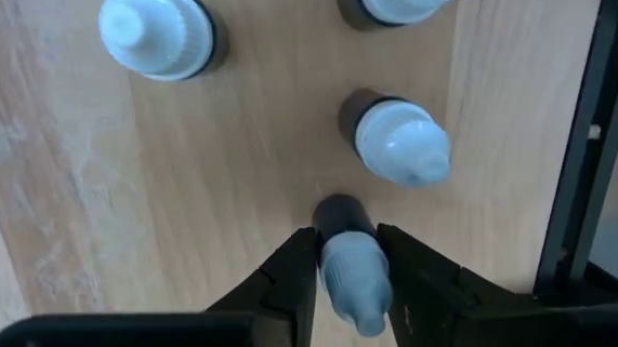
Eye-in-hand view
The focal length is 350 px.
> Is the spot at (x=262, y=304) farther from the camera than the spot at (x=567, y=1)? True or false?
false
> Kindly provide the distance between the spot at (x=262, y=304) and the spot at (x=601, y=185). (in centimetres) Just the number.
12.3
> camera to the spot at (x=337, y=42) distance pls
(in centimetres) Just the number.
9.4
> Checking: how far is the spot at (x=601, y=185) from my camera right now? (in centimetres) Just the number.
11.8
